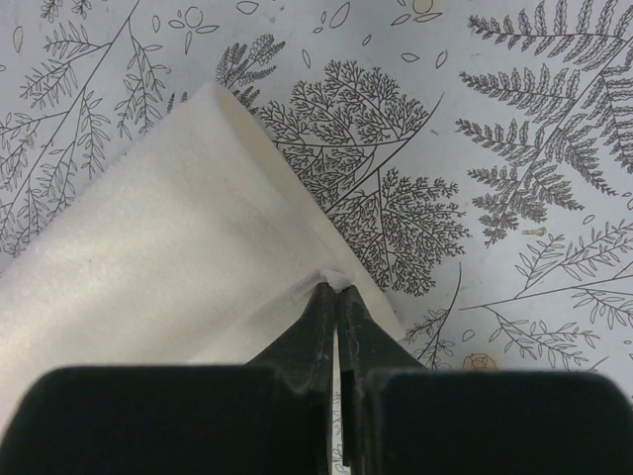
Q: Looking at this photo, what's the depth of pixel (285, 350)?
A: 0.087 m
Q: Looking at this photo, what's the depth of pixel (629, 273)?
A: 0.170 m
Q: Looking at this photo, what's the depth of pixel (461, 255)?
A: 0.185 m
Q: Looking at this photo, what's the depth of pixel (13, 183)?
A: 0.228 m
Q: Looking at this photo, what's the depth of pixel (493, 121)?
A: 0.167 m
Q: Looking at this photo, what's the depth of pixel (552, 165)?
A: 0.167 m
